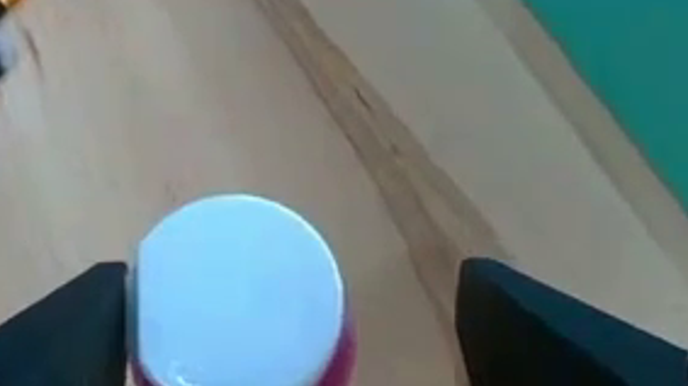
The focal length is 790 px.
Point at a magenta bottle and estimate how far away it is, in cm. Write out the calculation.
Position in the image: (241, 331)
Edge pixels: (127, 325), (351, 325)
Apparent size = 351 - 127 = 224 px
True size ~ 2.6 cm
Depth = focal length * true size / apparent size = 790 * 2.6 / 224 = 9.2 cm
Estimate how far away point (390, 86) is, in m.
0.211
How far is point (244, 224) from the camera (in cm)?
9.5
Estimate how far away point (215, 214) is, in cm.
9.6
